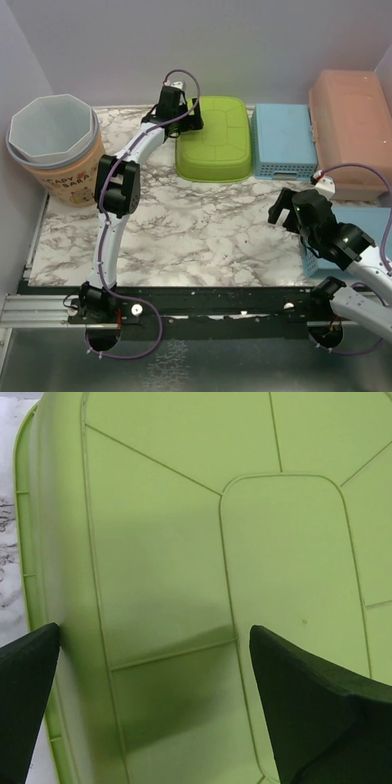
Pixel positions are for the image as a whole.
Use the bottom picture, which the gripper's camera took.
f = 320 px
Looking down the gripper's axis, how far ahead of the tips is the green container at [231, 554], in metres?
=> 0.033
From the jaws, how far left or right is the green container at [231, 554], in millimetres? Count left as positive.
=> -38
